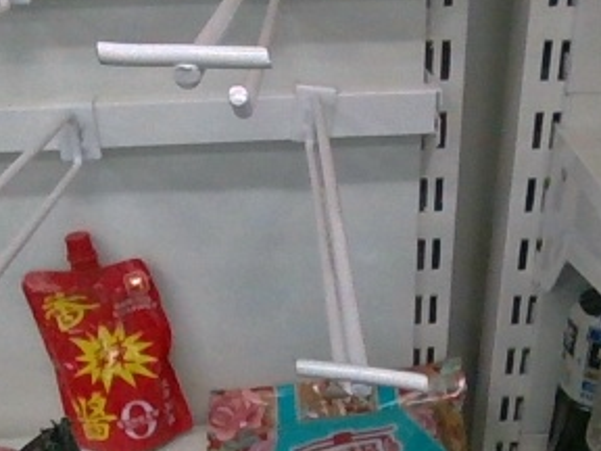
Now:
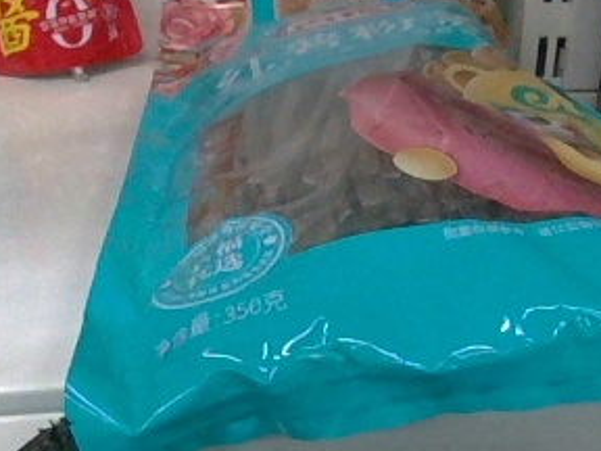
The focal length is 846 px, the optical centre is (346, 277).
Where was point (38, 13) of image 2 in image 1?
[116, 416]
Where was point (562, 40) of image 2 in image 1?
[519, 396]
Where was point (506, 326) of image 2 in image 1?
out of view
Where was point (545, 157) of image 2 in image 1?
out of view
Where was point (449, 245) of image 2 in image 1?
out of view
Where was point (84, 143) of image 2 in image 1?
out of view
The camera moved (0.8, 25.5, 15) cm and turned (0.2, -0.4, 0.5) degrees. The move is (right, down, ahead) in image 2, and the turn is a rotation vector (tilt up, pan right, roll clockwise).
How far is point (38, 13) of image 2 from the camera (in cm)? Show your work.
In image 1: (116, 416)
Lens distortion: small
With the camera's turn undone = (116, 416) rotated by (-0.2, 0.4, -0.5) degrees = (123, 421)
Disparity in y = 421 - 13 = 408 px
Pixels from centre = 421 - 277 = 144 px
Depth = (focal length × move down - pixels from centre × move ahead) / disparity = (846 × 25.5 - 144 × 15) / 408 = (21573 - 2160) / 408 = 19413 / 408 = 47.6 cm
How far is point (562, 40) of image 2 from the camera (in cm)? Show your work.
In image 1: (519, 396)
Lens distortion: small
With the camera's turn undone = (519, 396) rotated by (-0.2, 0.4, -0.5) degrees = (526, 398)
Disparity in y = 398 - 40 = 358 px
Pixels from centre = 398 - 277 = 121 px
Depth = (focal length × move down - pixels from centre × move ahead) / disparity = (846 × 25.5 - 121 × 15) / 358 = (21573 - 1815) / 358 = 19758 / 358 = 55.2 cm
